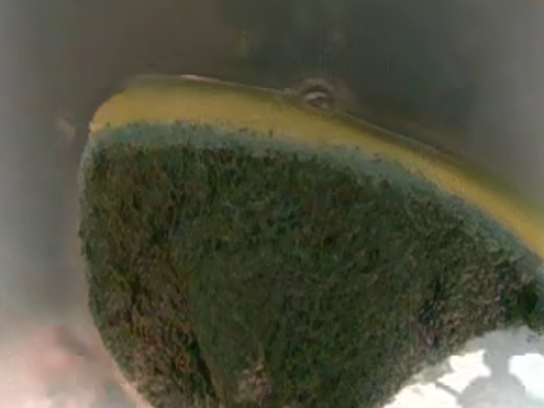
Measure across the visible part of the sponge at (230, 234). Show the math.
True size ≈ 5.2 cm
Edge pixels: (100, 107), (393, 395)
Size in the image = sqrt((393 - 100)^2 + (395 - 107)^2) = 411 px
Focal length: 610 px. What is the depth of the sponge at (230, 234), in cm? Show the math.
Distance from the camera = focal length * true size / size in the image = 610 * 5.2 / 411 = 7.7 cm
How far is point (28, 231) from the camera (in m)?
0.09
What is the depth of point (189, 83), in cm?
7.8
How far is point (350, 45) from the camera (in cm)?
7.6
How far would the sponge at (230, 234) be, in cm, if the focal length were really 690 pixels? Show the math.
Distance from the camera = focal length * true size / size in the image = 690 * 5.2 / 411 = 8.7 cm
